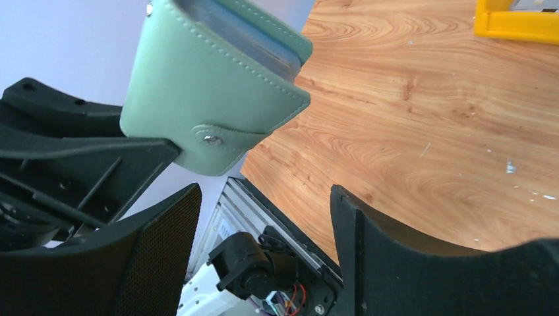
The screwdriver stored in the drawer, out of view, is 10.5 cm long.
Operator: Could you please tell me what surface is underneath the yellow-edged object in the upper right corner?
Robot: A wood-grain surface
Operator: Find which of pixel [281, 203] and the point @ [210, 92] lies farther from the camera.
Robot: Pixel [281, 203]
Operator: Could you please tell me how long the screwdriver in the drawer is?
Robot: The screwdriver in the drawer is 10.5 cm long.
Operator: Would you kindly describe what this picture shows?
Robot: A black gripper holds a pale green, stitched case-like item above a wood-grain surface, with part of a white and black robotic device with wires below and a yellow-edged object in the upper right corner.
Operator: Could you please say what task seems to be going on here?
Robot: The gripper seems to be picking up or moving a pale green, stitched case-like item.
